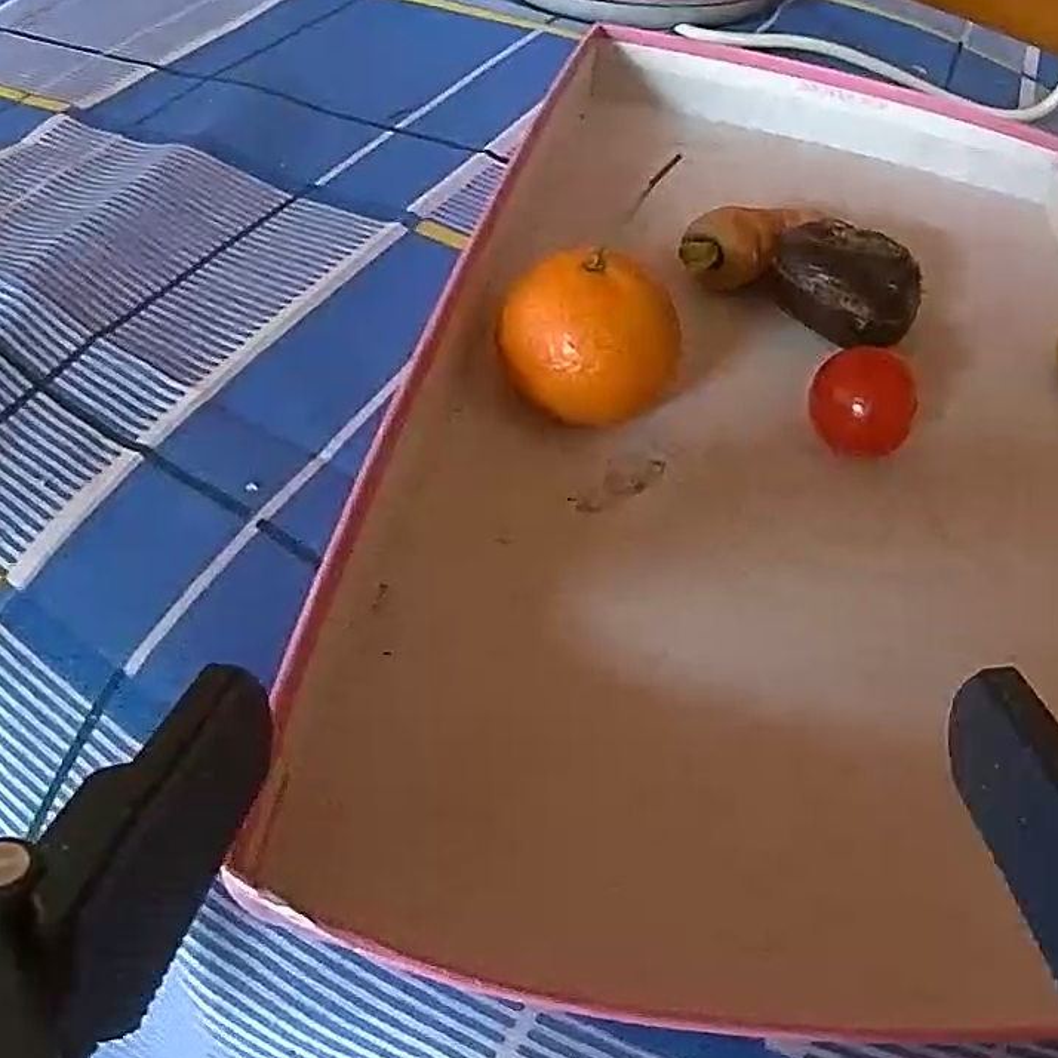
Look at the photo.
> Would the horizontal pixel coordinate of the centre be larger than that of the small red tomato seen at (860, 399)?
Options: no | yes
no
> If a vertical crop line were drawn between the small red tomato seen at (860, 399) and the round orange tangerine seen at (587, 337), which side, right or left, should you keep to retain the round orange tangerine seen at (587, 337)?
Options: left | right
left
